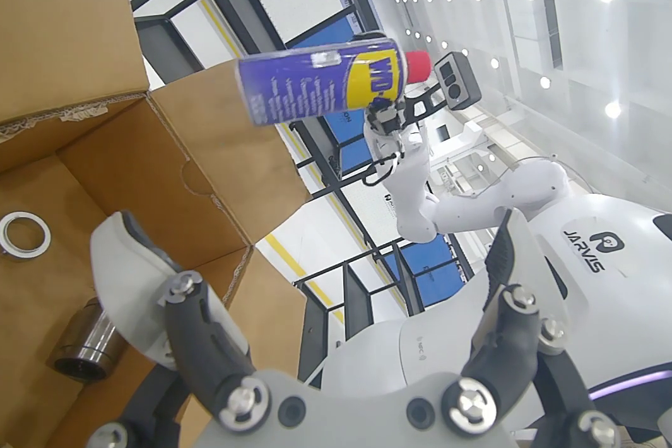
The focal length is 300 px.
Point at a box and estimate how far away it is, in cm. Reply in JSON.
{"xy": [172, 153], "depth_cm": 36.2}
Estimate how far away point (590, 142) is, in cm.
503.1
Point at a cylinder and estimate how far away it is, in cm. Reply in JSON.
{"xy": [88, 349], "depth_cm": 26.3}
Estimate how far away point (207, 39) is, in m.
2.144
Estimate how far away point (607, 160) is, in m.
4.804
